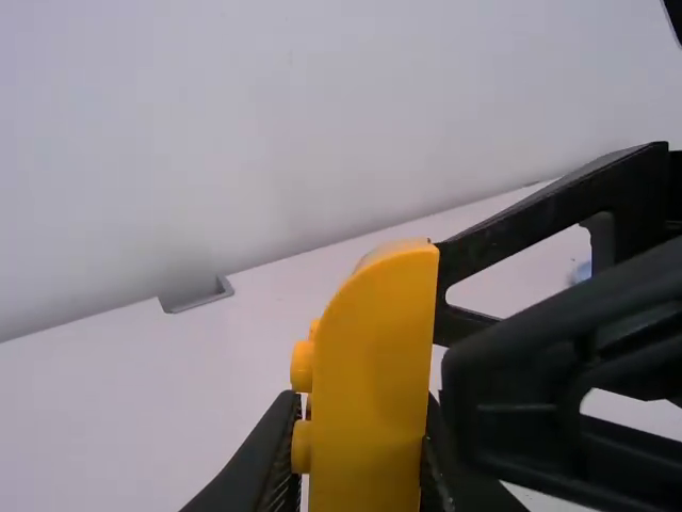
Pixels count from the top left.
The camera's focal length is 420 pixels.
Q: Which of the block at pixel (373, 395) and the point at (339, 200) is the camera farther from?
A: point at (339, 200)
Q: Out of the point at (261, 239) and the point at (613, 293), which one is the farther away?
A: point at (261, 239)
Q: Which is further off, the point at (461, 210) or the point at (593, 139)?
A: point at (593, 139)
Q: What's farther from the viewpoint: the point at (212, 113) or the point at (53, 88)?
A: point at (212, 113)
Q: So how far is the point at (212, 113) from the block at pixel (373, 395) (inches)? Round it. Number only.
A: 14
Q: How far is the point at (53, 88) from the point at (461, 210) (inches)? Round it. Number only.
A: 19
